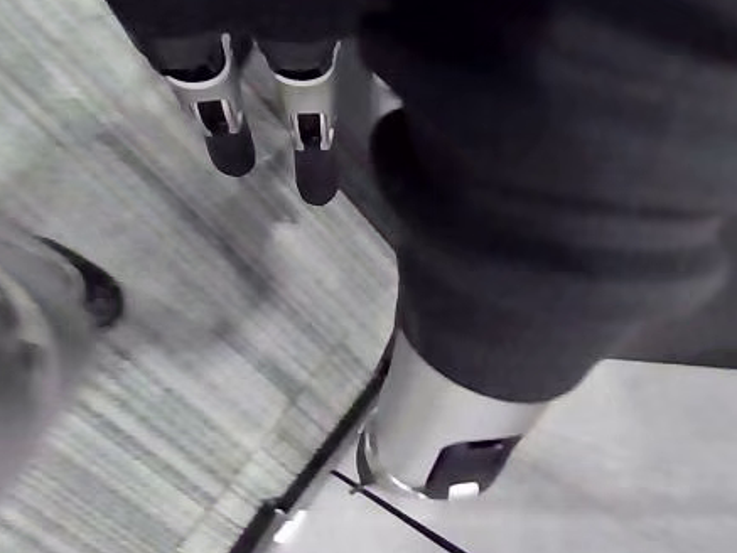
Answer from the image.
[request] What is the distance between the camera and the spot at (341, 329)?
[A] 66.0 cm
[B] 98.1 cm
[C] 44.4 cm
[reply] A
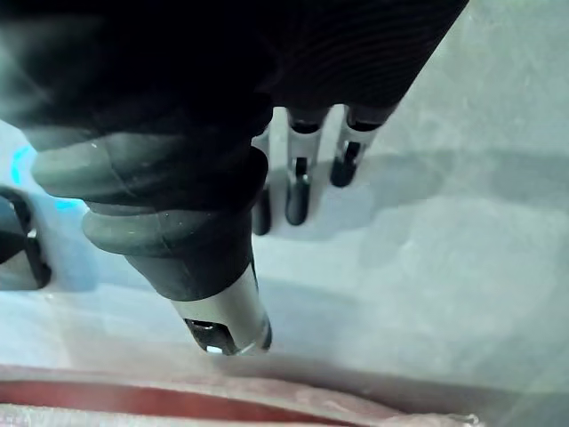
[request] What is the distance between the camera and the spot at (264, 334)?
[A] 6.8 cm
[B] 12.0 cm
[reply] B
